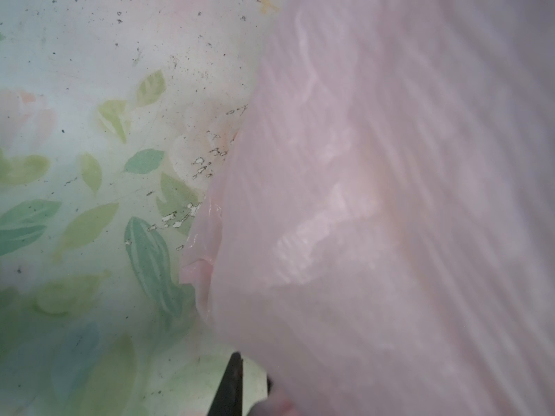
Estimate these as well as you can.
### The spot at pixel [11, 304] vs the spot at pixel [211, 42]: is the first one farther from the camera? (Y/N)
N.

### What's the range from the camera to the spot at pixel [73, 361]? Measure in centimeters. Just the number.
11.3

### depth from camera for the spot at pixel [83, 44]
Measure in centimeters. Just the number.
15.9

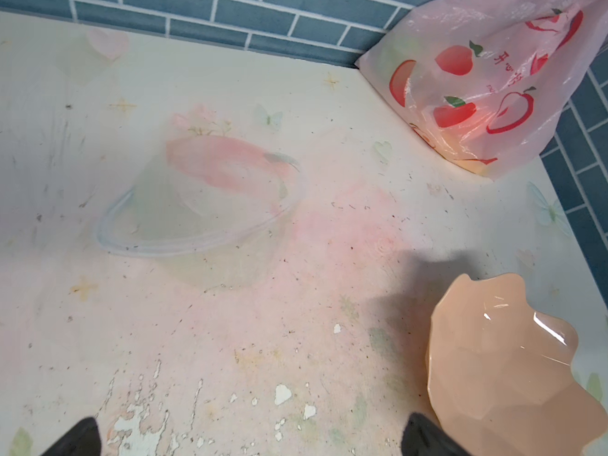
### The spot at pixel [320, 219] vs the spot at pixel [28, 221]: is the first one farther from the camera? (Y/N)
Y.

### What's the range from the camera to the spot at pixel [232, 276]? Measure in centimeters. Just the number.
34.8

### depth from camera for the spot at pixel [248, 415]
Measure in centimeters. Just the number.
30.5

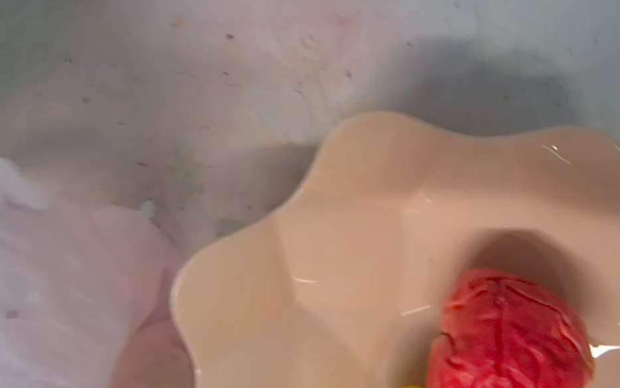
### The spot at pixel [619, 307] vs the spot at pixel [468, 117]: is the first one farther from the camera? (Y/N)
N.

### What's the range from the camera to the spot at pixel [617, 201]? Measure in centimeters. Just the number.
15.9

### depth from camera for the spot at pixel [522, 288]
Measure in centimeters. Just the number.
17.3

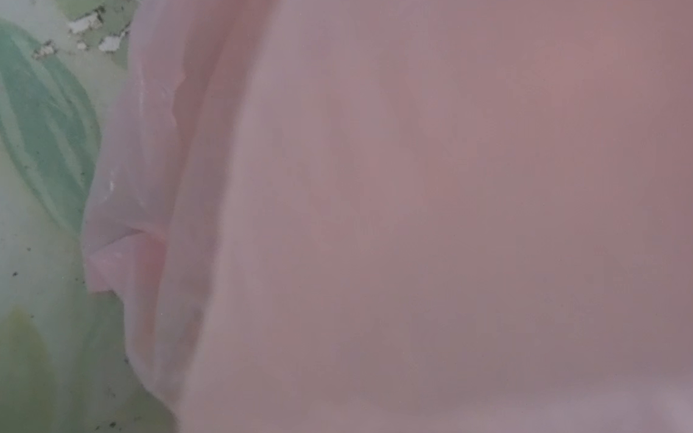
### What's the range from the camera to the spot at pixel [28, 316]? Measure in centimeters. Just the number.
8.5

### depth from camera for the spot at pixel [3, 88]
Measure in centimeters. Just the number.
8.5

